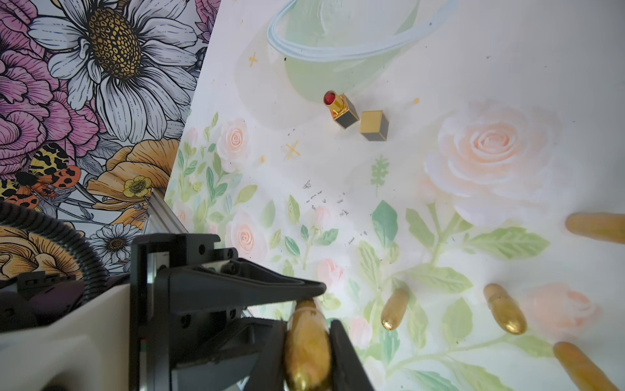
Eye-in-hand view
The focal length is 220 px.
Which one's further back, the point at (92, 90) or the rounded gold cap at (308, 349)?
The point at (92, 90).

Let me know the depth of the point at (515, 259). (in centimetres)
Approximately 21.0 cm.

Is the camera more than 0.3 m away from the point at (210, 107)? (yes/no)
Yes.

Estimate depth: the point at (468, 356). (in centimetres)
Approximately 22.9 cm.

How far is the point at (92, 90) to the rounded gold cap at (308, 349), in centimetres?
Approximately 58.6 cm.

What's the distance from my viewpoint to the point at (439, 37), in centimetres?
Approximately 24.4 cm.

